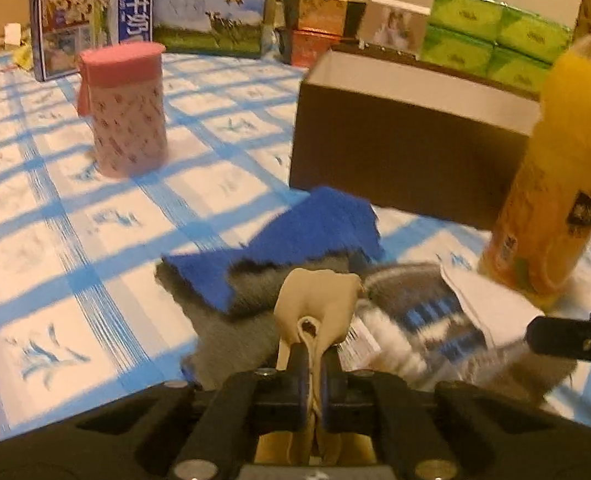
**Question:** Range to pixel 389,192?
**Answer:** Approximately 41.5 centimetres

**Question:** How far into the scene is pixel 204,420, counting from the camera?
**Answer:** Approximately 7.4 centimetres

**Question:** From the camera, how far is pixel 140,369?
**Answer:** Approximately 24.4 centimetres

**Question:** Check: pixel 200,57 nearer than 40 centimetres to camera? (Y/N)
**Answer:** N

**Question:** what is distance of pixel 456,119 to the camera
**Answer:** Approximately 35.1 centimetres

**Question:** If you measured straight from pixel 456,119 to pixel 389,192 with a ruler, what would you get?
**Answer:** Approximately 10.4 centimetres

